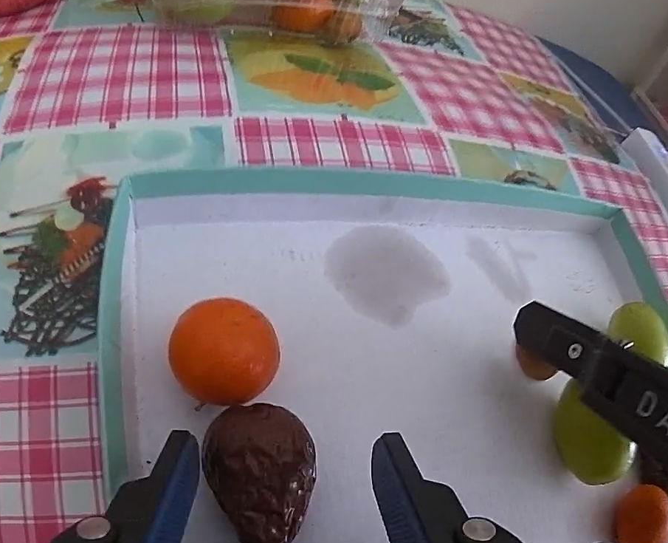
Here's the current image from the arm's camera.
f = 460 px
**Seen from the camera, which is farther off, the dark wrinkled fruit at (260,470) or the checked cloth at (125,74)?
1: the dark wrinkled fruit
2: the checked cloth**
2: the checked cloth

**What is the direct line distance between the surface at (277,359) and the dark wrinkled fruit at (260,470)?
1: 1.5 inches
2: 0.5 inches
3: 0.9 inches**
1: 1.5 inches

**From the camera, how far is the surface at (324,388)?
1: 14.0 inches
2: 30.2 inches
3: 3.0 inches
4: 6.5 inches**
4: 6.5 inches

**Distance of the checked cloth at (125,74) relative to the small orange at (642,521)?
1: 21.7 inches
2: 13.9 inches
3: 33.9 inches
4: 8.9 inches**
2: 13.9 inches

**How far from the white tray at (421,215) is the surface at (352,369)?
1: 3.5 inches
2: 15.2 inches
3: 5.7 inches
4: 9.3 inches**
1: 3.5 inches

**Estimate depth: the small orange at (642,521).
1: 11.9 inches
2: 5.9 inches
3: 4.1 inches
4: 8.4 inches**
2: 5.9 inches

